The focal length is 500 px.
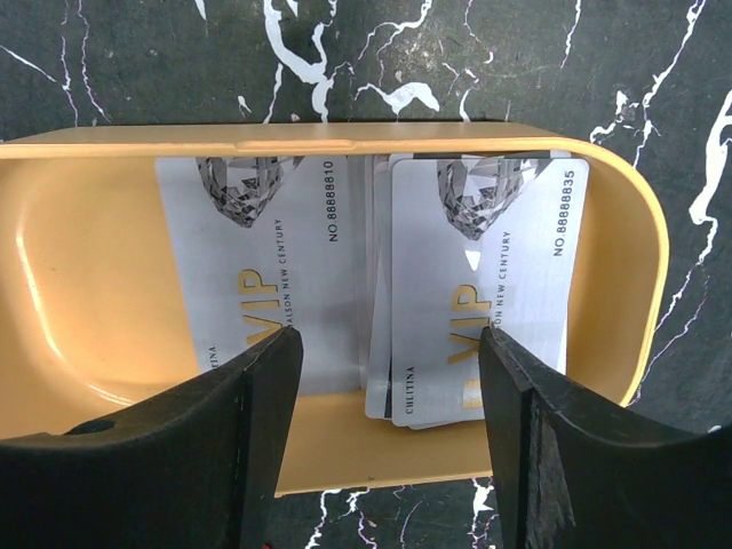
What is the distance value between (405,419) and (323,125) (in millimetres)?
93

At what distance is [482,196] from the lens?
0.130 metres

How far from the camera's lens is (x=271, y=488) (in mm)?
119

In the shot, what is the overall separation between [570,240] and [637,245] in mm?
18

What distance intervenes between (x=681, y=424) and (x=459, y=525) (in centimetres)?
10.8

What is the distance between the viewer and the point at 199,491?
79 millimetres

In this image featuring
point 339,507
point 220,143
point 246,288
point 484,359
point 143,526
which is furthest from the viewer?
point 339,507

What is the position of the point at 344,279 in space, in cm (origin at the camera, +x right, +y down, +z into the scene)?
(-0.6, 0.2, 16.2)

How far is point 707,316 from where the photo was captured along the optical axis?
183 mm

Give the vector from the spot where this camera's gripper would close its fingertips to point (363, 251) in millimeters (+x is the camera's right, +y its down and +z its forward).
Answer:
(-7, -27, 10)

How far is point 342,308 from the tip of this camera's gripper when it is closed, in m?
0.024

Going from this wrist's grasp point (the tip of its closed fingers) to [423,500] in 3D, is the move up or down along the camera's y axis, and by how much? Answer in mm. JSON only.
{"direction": "down", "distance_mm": 79}

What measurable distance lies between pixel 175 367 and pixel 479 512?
145 millimetres

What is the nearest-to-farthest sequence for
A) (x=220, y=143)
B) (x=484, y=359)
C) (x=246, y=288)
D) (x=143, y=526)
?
(x=143, y=526) → (x=220, y=143) → (x=484, y=359) → (x=246, y=288)

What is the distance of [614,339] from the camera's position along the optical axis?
0.480 feet

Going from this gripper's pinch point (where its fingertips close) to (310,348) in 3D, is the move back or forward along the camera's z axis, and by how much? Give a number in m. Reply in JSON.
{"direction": "forward", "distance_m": 0.021}

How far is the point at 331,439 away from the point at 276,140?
9.8 centimetres

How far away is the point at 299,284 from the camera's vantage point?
6.35 inches

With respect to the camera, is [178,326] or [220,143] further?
[178,326]

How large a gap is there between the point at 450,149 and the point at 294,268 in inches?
2.68

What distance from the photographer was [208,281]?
0.160 meters

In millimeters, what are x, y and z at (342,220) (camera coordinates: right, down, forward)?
(-7, -17, 154)

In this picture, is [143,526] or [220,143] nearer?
[143,526]

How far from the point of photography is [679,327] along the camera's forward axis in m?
0.184

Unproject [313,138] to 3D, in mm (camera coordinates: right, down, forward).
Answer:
(-11, -30, 112)

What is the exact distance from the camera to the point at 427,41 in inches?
5.54

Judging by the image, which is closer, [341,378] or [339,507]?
[341,378]
